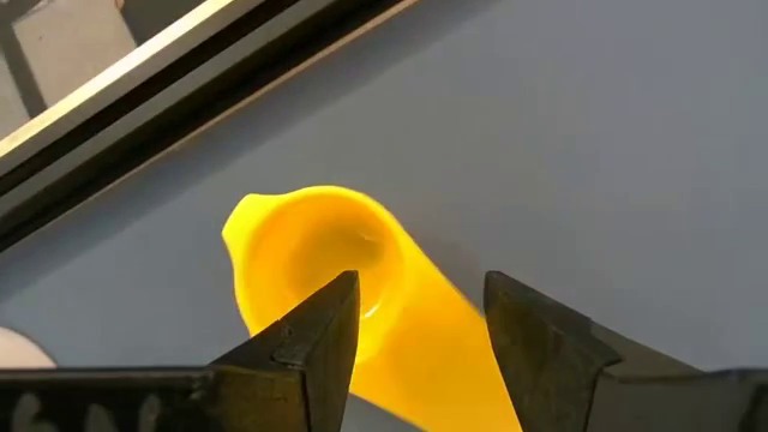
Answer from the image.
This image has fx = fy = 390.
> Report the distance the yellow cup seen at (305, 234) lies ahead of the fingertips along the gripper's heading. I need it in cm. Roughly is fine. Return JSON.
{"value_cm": 2}
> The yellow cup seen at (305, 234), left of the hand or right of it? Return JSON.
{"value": "left"}
